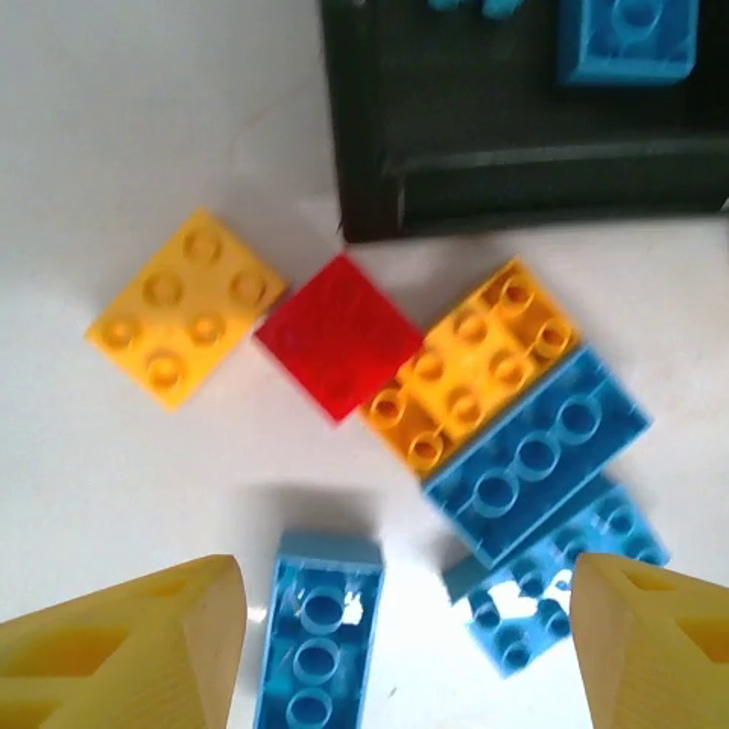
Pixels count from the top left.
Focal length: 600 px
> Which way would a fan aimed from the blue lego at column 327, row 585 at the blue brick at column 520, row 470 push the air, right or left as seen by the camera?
Right
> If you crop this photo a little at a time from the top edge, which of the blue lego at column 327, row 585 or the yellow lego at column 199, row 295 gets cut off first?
The yellow lego
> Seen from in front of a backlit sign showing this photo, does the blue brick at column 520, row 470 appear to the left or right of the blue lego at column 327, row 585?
Right
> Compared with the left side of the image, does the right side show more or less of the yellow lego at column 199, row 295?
Less
